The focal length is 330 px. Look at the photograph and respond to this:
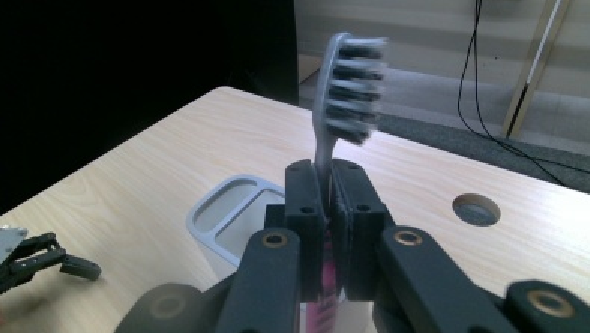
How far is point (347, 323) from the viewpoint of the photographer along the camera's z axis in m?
0.236

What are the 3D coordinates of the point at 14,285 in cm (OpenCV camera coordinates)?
(-30.7, 13.0, 35.1)

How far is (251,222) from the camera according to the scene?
295mm

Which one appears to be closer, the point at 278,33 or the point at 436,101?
the point at 278,33

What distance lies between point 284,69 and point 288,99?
16.6cm

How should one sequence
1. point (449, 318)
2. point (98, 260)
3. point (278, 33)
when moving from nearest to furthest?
point (449, 318), point (98, 260), point (278, 33)

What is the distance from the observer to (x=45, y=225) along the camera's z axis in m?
0.458

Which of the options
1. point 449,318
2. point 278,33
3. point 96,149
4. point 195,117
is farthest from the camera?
point 278,33

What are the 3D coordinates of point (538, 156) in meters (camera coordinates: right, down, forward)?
(0.993, -0.040, 1.331)

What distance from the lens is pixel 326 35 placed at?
168.3cm

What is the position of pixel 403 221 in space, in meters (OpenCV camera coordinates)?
(0.126, 0.064, 0.381)

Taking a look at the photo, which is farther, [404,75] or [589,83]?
[404,75]

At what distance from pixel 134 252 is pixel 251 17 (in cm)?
124.0

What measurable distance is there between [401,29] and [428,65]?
0.200 meters

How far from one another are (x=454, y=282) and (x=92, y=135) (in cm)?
130.9

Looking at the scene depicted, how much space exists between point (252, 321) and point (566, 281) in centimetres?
37.5

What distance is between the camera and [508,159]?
1346 millimetres

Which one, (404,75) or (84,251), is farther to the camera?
(404,75)

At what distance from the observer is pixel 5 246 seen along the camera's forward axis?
280 mm

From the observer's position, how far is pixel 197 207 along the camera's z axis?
282 millimetres

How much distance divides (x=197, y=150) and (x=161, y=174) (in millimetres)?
70

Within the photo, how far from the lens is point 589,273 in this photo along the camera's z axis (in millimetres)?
308

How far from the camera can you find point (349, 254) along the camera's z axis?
0.080 metres
